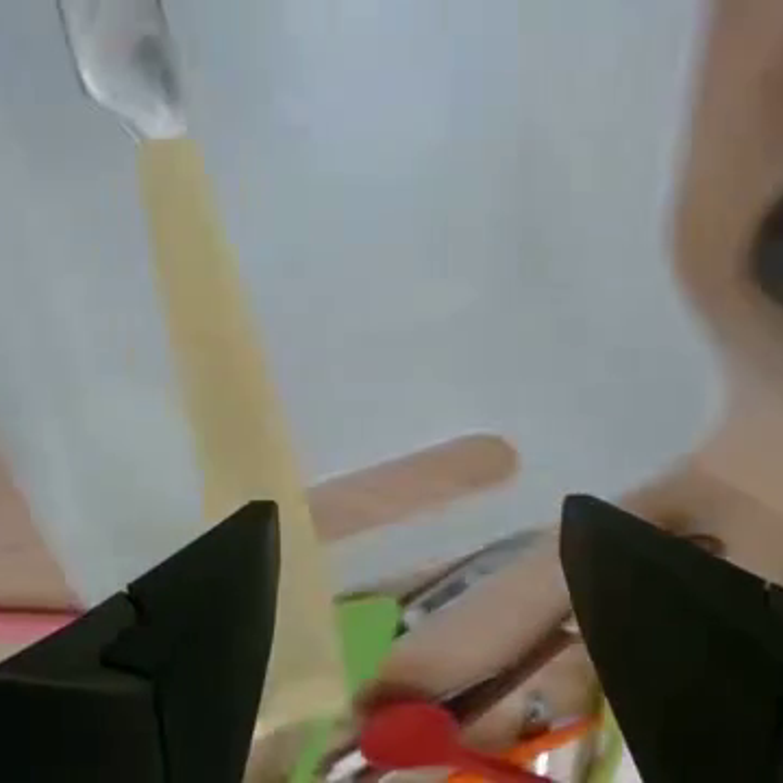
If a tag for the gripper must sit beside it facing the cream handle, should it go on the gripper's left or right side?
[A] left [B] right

[A] left

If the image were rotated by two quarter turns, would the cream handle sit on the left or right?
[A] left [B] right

[B] right

